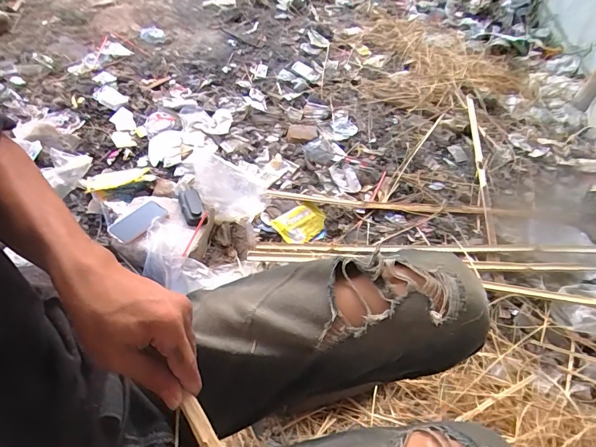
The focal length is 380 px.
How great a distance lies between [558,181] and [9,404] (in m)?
1.465

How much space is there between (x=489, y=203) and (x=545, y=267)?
235mm

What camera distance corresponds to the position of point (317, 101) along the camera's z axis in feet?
4.382

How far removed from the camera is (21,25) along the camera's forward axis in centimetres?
140.0

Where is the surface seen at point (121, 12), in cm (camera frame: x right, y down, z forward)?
(-68.6, -82.2, 148.2)

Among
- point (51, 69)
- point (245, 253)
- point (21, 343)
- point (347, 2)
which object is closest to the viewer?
point (21, 343)

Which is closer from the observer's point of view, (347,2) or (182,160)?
(182,160)

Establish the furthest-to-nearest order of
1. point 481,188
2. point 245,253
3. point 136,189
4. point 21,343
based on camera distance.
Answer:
point 481,188 → point 136,189 → point 245,253 → point 21,343

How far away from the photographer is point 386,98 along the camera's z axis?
4.442ft

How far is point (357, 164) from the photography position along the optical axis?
1171 millimetres

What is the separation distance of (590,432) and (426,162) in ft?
2.577

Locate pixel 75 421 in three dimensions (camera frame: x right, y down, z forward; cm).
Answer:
(-20.3, 18.0, 34.7)

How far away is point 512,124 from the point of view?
1.373 m

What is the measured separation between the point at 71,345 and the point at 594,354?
3.308 feet

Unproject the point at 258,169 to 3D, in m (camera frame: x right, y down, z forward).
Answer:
(-0.118, -0.162, 1.146)

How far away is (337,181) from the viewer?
1.132 metres

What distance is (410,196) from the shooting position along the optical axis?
1114 mm

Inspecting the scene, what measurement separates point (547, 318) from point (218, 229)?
81.8 centimetres

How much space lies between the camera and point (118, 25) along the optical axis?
56.90 inches

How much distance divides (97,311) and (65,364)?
12.1cm

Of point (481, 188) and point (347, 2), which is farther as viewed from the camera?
point (347, 2)

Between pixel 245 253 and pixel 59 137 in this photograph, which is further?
pixel 59 137

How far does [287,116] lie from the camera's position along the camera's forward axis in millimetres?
1279
